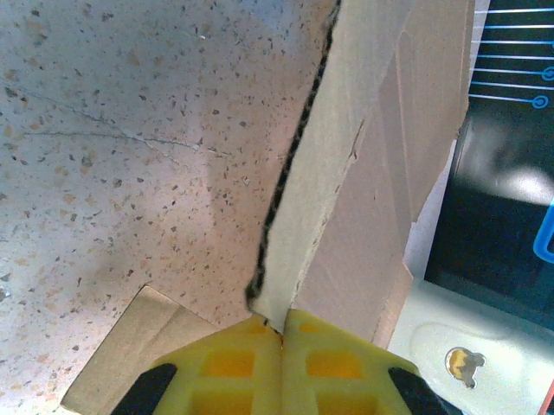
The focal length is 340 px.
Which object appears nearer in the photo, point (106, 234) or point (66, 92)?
point (66, 92)

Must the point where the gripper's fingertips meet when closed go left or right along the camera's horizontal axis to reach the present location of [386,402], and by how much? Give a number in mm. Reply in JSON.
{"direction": "right", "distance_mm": 16}

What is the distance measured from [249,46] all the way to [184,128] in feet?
0.168

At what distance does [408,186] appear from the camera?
1.249ft

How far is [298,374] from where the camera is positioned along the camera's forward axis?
61mm

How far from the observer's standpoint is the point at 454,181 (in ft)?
1.888

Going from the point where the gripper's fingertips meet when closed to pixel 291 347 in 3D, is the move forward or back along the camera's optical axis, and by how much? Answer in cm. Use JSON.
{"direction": "back", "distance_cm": 2.3}

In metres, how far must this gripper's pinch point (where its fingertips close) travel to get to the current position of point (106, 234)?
0.082

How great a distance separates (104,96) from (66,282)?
7.0cm

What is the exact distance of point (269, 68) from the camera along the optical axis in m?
0.172

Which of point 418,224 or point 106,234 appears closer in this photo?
point 106,234

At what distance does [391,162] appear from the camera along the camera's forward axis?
0.316 metres

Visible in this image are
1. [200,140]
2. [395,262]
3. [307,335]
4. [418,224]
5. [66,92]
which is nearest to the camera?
[307,335]

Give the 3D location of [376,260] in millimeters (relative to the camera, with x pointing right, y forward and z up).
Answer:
(103, 348, -56)

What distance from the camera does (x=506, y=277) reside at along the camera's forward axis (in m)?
0.587

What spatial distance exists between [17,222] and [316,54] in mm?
168

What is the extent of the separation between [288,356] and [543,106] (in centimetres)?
56.2

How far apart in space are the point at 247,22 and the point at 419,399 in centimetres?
15.6

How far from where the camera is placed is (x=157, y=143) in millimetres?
137

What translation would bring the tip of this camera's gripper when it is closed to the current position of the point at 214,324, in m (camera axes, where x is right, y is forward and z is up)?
(-0.039, 0.108, -0.036)

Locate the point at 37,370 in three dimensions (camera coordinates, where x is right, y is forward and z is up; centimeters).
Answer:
(-9.1, 12.7, -6.2)

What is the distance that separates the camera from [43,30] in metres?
0.098

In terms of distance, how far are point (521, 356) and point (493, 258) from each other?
239 millimetres

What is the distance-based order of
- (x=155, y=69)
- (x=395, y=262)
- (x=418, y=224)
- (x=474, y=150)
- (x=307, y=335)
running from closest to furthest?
1. (x=307, y=335)
2. (x=155, y=69)
3. (x=395, y=262)
4. (x=418, y=224)
5. (x=474, y=150)

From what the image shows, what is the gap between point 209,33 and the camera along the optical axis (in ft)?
0.456

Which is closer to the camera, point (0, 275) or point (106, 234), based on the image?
point (0, 275)

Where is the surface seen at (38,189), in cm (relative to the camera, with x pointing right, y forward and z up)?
(-7.8, 10.9, 0.6)
